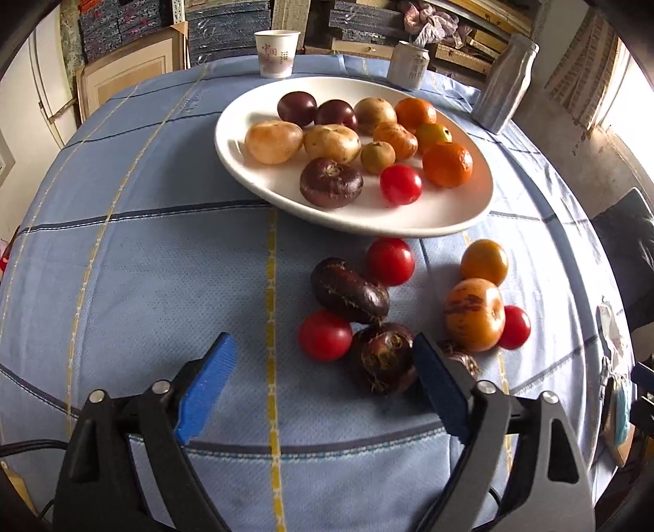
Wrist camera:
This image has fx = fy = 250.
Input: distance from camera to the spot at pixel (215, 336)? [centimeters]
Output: 13.2 cm
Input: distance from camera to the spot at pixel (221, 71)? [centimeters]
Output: 32.7 cm
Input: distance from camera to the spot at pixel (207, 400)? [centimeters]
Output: 7.8 cm
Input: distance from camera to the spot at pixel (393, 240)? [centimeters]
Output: 14.1 cm
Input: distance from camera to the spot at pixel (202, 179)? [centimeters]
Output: 18.7 cm
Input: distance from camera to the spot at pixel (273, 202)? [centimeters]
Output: 13.6 cm
